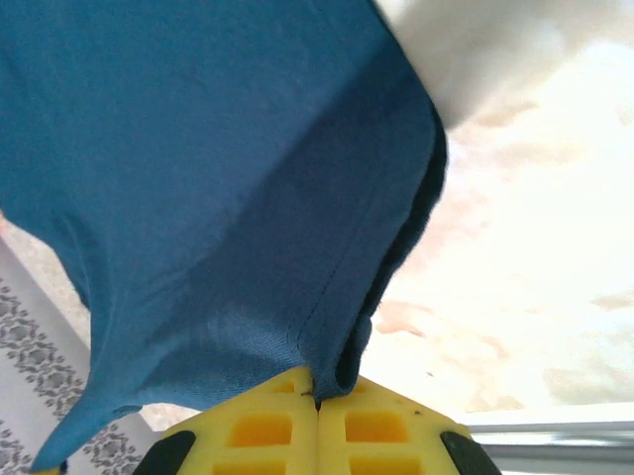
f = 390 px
What's the depth to pixel x=270, y=259? (Unit: inches)
=> around 8.6 inches
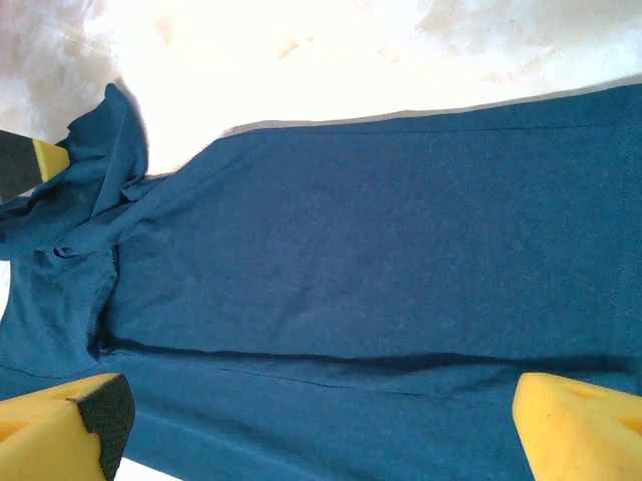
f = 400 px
What's the depth to pixel x=150, y=338? (Unit: inches)
=> around 13.9 inches
